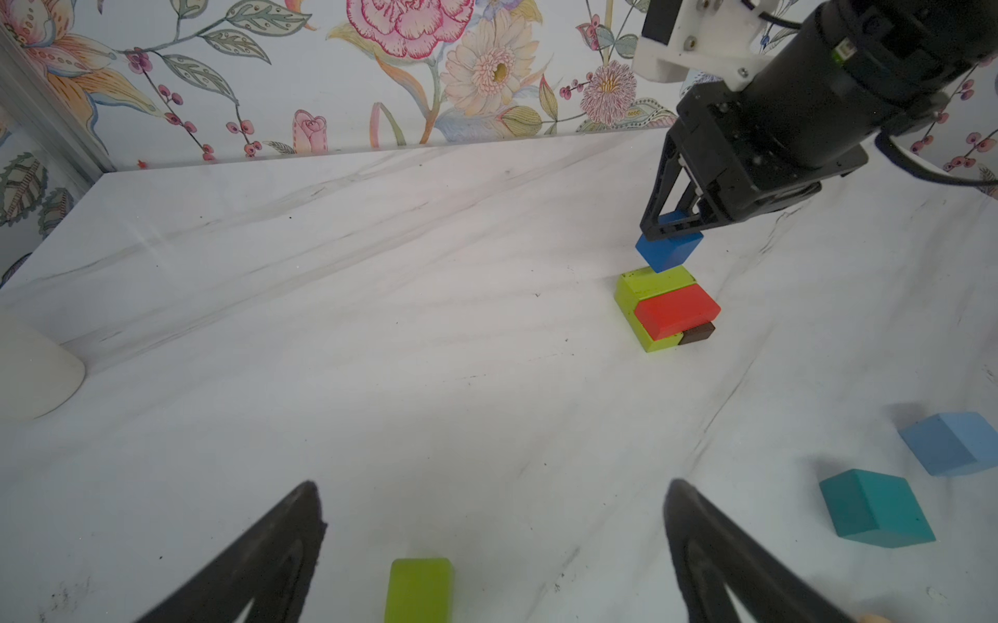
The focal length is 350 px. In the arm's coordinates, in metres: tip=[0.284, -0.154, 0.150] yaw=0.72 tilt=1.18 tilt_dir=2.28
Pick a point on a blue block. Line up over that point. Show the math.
Blue block: at (663, 254)
Spot straight below the gripper: (485, 572)
Gap right in the image ≈ 0.136 m
Gap up in the image ≈ 0.181 m
Image right, in the arm's axes = (cos(yaw), sin(yaw)) = (cos(0.72), sin(0.72)) = (0.752, 0.659)
Image up, in the arm's axes = (-sin(yaw), cos(yaw)) = (-0.659, 0.752)
Move = gap right * image right + gap up * image up = 0.136 * (0.752, 0.659) + 0.181 * (-0.659, 0.752) = (-0.017, 0.226) m
New position = tip + move = (0.284, -0.154) + (-0.017, 0.226) = (0.267, 0.072) m
Length of the move = sqrt((-0.017)^2 + 0.226^2) = 0.227 m
Lined up before the move (within 0.02 m)? 0.227 >= 0.02, so no
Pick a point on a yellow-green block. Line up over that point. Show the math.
Yellow-green block: at (421, 582)
Spot straight below the gripper: (485, 572)
Gap right in the image ≈ -0.032 m
Gap up in the image ≈ -0.006 m
Image right, in the arm's axes = (cos(yaw), sin(yaw)) = (cos(0.72), sin(0.72)) = (0.752, 0.659)
Image up, in the arm's axes = (-sin(yaw), cos(yaw)) = (-0.659, 0.752)
Move = gap right * image right + gap up * image up = -0.032 * (0.752, 0.659) + (-0.006) * (-0.659, 0.752) = (-0.020, -0.026) m
New position = tip + move = (0.284, -0.154) + (-0.020, -0.026) = (0.264, -0.180) m
Length of the move = sqrt((-0.020)^2 + (-0.026)^2) = 0.033 m
Lined up before the move (within 0.02 m)? 0.033 >= 0.02, so no
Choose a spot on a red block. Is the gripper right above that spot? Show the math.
Red block: at (684, 308)
Spot straight below the gripper: (485, 572)
Gap right in the image ≈ 0.161 m
Gap up in the image ≈ 0.161 m
Image right, in the arm's axes = (cos(yaw), sin(yaw)) = (cos(0.72), sin(0.72)) = (0.752, 0.659)
Image up, in the arm's axes = (-sin(yaw), cos(yaw)) = (-0.659, 0.752)
Move = gap right * image right + gap up * image up = 0.161 * (0.752, 0.659) + 0.161 * (-0.659, 0.752) = (0.015, 0.227) m
New position = tip + move = (0.284, -0.154) + (0.015, 0.227) = (0.299, 0.073) m
Length of the move = sqrt(0.015^2 + 0.227^2) = 0.227 m
Lined up (within 0.02 m)? 0.227 >= 0.02, so no
